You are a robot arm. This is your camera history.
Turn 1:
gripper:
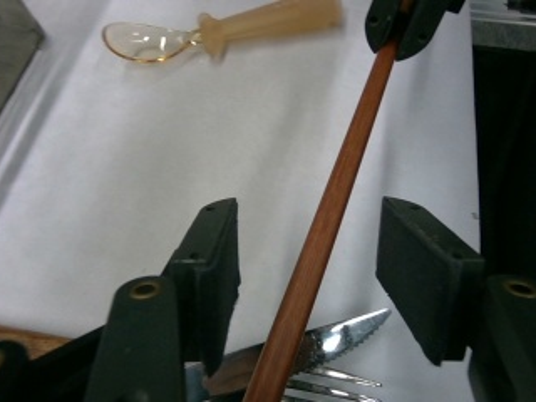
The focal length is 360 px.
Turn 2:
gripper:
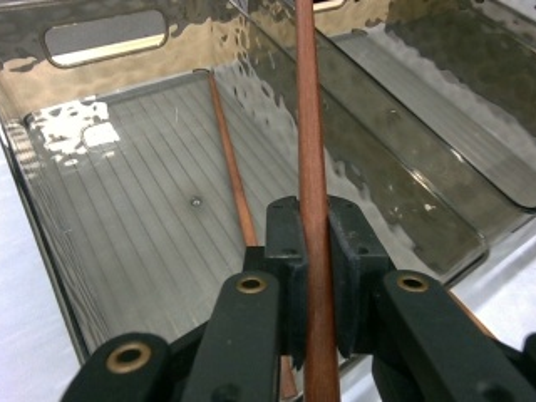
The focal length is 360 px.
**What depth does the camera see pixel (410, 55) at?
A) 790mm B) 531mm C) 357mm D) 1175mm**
C

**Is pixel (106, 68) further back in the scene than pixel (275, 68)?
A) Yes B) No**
A

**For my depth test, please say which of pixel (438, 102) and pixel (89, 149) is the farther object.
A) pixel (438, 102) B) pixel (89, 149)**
A

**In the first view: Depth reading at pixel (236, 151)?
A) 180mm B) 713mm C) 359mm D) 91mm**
A

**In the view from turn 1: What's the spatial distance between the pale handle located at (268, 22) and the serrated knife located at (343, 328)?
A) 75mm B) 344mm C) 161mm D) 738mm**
C

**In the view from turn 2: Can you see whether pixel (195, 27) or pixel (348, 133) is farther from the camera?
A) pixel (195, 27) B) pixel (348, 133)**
A

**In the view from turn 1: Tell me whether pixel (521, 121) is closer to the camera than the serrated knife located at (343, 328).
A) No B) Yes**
A

